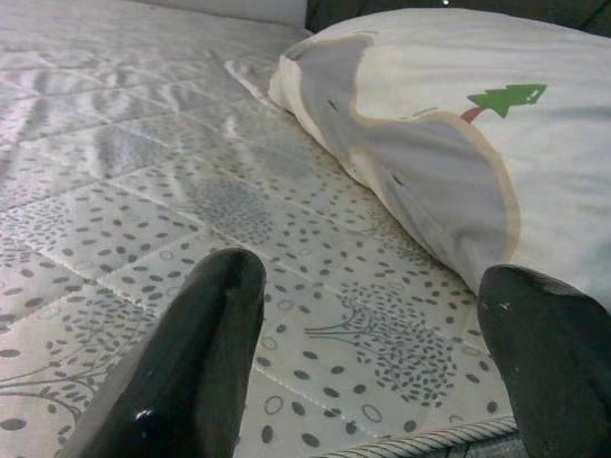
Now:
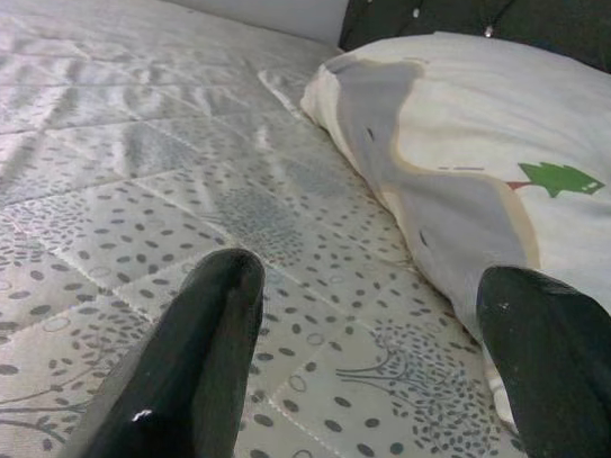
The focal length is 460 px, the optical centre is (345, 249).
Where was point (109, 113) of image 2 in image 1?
[80, 119]
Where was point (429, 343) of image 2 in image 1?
[392, 300]
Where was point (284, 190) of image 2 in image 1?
[253, 176]
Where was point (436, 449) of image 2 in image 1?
[395, 387]
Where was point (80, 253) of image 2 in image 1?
[64, 251]
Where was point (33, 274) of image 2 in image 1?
[23, 272]
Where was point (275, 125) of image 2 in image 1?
[243, 114]
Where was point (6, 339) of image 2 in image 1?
[6, 329]
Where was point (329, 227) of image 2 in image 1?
[298, 206]
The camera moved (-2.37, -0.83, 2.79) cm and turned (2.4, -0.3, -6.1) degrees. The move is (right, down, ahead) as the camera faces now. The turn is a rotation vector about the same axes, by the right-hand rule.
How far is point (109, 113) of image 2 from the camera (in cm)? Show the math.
Same point in image 1: (80, 119)
Lens distortion: small
Corrected for the turn = (80, 119) rotated by (-2.4, 0.3, 6.1) degrees = (100, 113)
Shift in x = 100 − 109 = -9 px, too small to triangulate
Estimated depth ≈ 45.7 cm
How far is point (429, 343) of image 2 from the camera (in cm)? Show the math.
Same point in image 1: (392, 300)
Lens distortion: small
Corrected for the turn = (392, 300) rotated by (-2.4, 0.3, 6.1) degrees = (388, 324)
Shift in x = 388 − 429 = -41 px
Pixels from centre = 388 − 345 = 43 px
Depth = (focal length × move right − pixels from centre × move ahead) ÷ shift = (460 × (-2.37) − 43 × 2.79) ÷ (-41) = (-1090.2 − 119.97) ÷ (-41) = -1210.17 ÷ (-41) = 29.5 cm
